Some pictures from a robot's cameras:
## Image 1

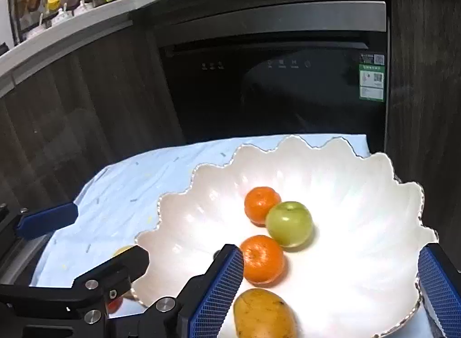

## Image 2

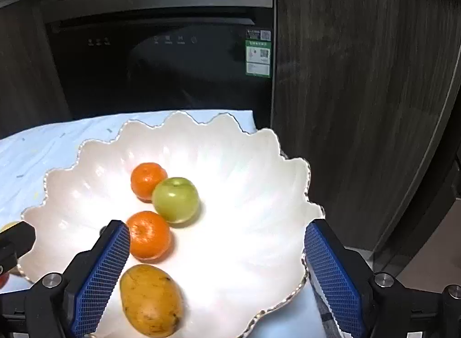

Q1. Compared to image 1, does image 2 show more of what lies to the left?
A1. No.

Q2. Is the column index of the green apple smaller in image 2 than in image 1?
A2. Yes.

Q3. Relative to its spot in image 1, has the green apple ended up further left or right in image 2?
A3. Left.

